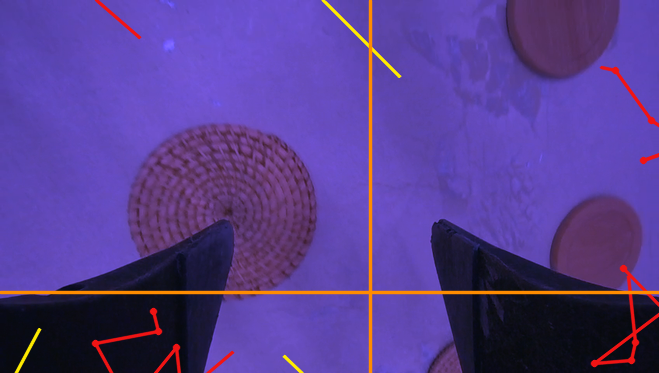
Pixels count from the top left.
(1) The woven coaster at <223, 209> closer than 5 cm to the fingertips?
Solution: No.
